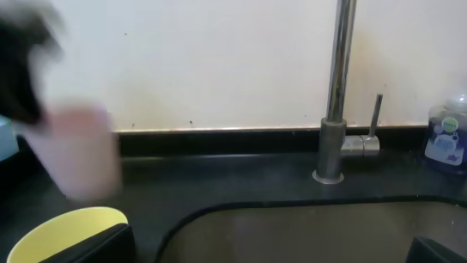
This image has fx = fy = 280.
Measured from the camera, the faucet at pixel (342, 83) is 38.8 centimetres away.
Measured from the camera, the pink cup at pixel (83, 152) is 31.3 centimetres away.
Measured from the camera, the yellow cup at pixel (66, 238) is 24.4 centimetres away.
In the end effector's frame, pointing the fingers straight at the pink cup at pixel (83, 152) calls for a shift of 21.4 centimetres left and 7.8 centimetres down.
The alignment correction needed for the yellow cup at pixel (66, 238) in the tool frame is 18.1 centimetres left and 11.0 centimetres down.
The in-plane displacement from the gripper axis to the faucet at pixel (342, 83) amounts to 9.2 centimetres right and 3.2 centimetres down.
